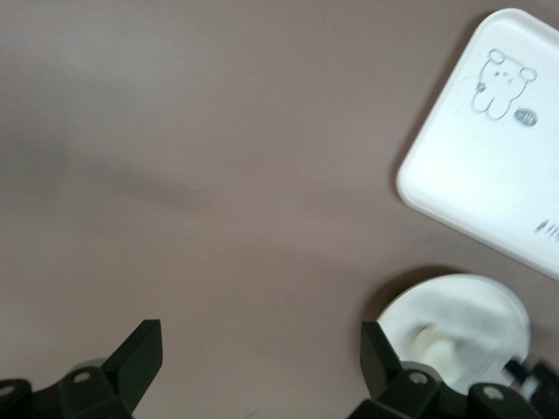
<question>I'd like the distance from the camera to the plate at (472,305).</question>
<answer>about 40.8 centimeters</answer>
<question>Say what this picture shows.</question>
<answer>A gripper's black jaws are over a plain surface holding a round white dish and a white rounded rectangular item decorated with a cartoon bear.</answer>
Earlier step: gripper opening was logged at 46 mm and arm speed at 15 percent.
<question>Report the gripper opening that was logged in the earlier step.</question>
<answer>46 mm</answer>
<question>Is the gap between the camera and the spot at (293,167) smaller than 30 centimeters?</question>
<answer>nope</answer>
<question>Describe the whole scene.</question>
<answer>A smooth grey-brown surface is mostly empty on the left. On the right are a white rounded rectangular item with a simple bear drawing and, below it, a round white dish with a pale object on it. Black gripper jaws show along the bottom edge.</answer>
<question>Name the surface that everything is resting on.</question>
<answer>A smooth grey-brown tabletop</answer>
